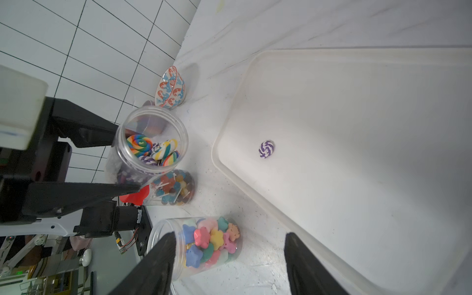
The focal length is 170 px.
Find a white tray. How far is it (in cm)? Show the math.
Pixel: (364, 116)
Endpoints: (341, 49), (341, 278)
Size in the image = 278 − 49 = 229 px
Real size ≈ 25.6 cm
Distance from the camera = focal length × real size ÷ size in the image = 170 × 25.6 ÷ 229 = 19.0 cm
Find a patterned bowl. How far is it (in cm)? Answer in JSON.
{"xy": [169, 97], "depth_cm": 44.2}
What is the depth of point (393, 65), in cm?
18.1
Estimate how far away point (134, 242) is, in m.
0.474
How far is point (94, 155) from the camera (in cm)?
62.8
